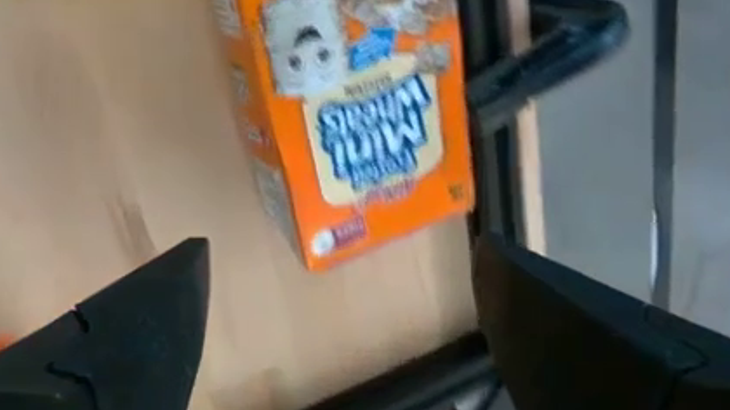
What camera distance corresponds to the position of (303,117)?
181mm

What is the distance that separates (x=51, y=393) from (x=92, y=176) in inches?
6.40

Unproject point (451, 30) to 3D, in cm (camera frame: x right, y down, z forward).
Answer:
(2.9, -6.0, 19.3)

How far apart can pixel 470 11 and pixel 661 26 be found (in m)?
1.416

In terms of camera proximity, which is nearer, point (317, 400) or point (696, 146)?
point (317, 400)

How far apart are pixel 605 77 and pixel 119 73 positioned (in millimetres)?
1395

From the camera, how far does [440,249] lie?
276mm

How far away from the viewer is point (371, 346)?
27.8cm

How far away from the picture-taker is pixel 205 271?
0.326ft

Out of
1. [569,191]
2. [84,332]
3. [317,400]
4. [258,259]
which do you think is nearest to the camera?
[84,332]

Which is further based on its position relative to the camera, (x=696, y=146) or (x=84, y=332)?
(x=696, y=146)

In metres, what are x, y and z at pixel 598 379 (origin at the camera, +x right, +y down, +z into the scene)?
(0.029, 0.022, 0.075)

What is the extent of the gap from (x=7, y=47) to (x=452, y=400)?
0.247 m

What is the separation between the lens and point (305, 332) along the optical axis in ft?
0.849

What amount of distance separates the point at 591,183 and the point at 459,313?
1306 mm

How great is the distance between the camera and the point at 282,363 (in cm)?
25.9

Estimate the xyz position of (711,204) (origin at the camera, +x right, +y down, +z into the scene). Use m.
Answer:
(0.978, -0.007, 1.723)

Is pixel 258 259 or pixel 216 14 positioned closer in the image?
pixel 216 14

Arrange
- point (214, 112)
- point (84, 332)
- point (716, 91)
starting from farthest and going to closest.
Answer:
point (716, 91)
point (214, 112)
point (84, 332)

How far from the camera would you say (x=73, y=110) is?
18.5cm

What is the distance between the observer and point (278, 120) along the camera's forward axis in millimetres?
178

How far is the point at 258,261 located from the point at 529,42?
0.150 m

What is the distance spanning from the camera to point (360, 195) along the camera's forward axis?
20.4cm
